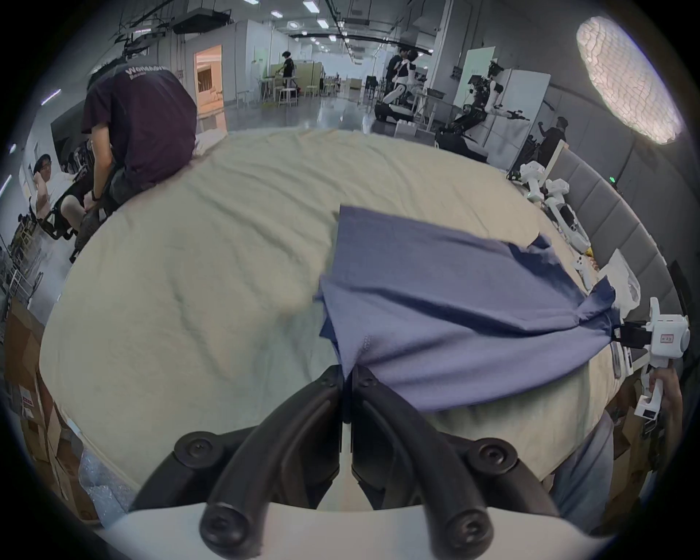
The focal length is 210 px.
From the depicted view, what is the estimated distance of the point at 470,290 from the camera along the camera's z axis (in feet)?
0.897

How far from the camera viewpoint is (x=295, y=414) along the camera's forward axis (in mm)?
64

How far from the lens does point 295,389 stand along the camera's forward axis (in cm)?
19.0

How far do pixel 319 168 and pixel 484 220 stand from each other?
0.436 meters

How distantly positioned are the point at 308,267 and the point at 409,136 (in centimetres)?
333.0

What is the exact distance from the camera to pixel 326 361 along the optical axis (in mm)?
212

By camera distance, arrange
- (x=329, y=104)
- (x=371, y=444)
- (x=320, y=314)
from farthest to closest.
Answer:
(x=329, y=104)
(x=320, y=314)
(x=371, y=444)

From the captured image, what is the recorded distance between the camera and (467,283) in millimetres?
283

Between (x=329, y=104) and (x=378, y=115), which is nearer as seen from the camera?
(x=378, y=115)

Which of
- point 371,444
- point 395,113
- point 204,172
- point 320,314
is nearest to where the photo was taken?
point 371,444

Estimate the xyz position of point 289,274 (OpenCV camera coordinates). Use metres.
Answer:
(-0.082, -0.008, 0.271)

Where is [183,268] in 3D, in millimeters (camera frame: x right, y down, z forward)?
(-260, -18, 254)

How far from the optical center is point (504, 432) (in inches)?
6.44

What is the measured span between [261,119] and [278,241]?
13.651 feet

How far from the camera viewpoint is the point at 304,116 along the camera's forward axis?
294.6cm

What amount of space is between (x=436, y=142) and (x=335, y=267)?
2840 mm

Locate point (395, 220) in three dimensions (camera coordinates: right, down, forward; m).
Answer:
(0.081, -0.109, 0.358)

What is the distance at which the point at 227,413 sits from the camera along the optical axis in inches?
6.36

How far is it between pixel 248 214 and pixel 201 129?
468.2cm

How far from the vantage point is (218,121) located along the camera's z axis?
297.3cm

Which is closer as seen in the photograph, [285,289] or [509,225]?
[285,289]

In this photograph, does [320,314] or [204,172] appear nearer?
[320,314]

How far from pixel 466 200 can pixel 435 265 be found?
0.328 meters
